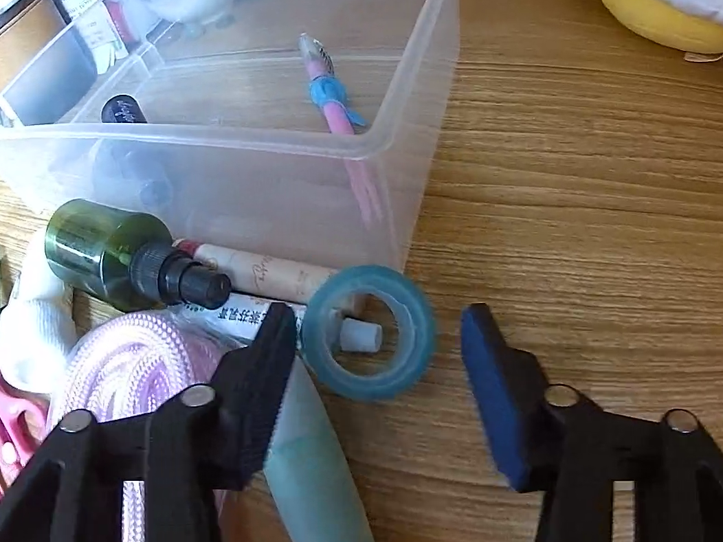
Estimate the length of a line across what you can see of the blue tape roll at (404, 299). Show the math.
Physical size ≈ 3.9 cm
Opposite edges: (368, 265), (368, 400)
Size in the image = 400 - 265 = 135 px
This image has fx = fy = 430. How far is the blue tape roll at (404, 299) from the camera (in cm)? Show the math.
Depth = focal length * physical size / size in the image = 430 * 3.9 / 135 = 12.4 cm
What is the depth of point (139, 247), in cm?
14.0
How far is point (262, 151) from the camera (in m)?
0.101
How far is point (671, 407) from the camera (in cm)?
10.1
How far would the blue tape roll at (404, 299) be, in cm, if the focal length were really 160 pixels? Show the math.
Depth = focal length * physical size / size in the image = 160 * 3.9 / 135 = 4.6 cm
